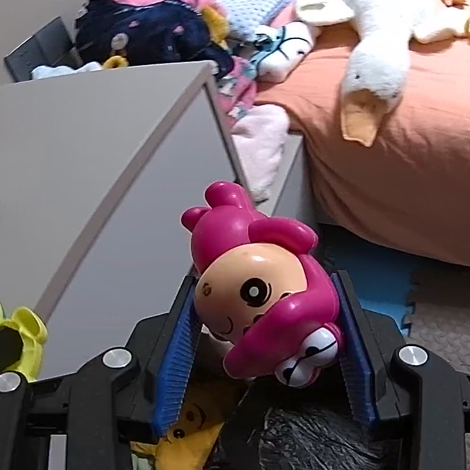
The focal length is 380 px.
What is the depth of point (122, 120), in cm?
36.4
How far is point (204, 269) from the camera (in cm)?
11.2
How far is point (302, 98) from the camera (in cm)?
80.3
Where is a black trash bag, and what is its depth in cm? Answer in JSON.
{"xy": [293, 453], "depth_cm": 69.5}
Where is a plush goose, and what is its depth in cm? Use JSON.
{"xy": [389, 0], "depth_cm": 84.8}
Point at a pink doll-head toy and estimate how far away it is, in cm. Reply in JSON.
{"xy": [265, 296], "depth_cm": 9.5}
